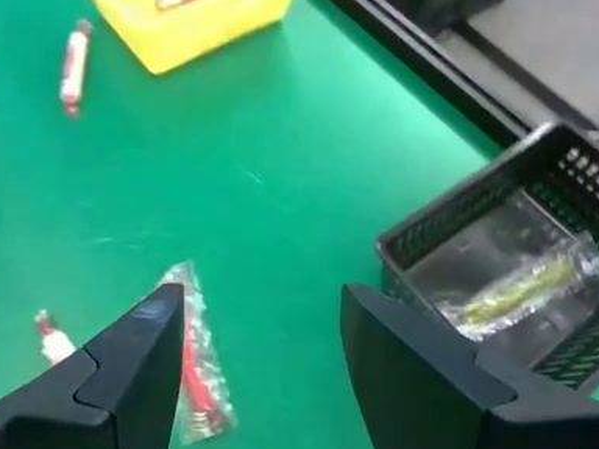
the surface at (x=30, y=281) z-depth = 28 centimeters
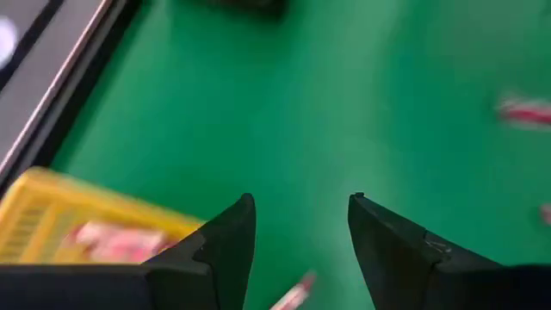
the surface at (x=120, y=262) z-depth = 20 centimeters
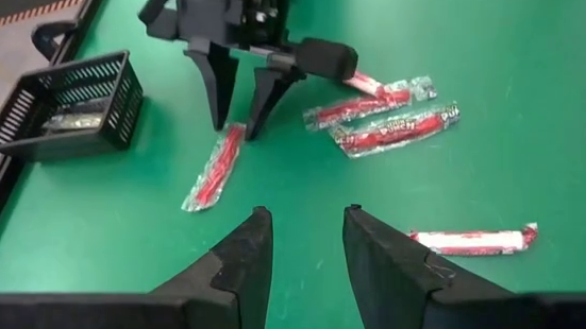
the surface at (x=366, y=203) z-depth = 27 centimeters
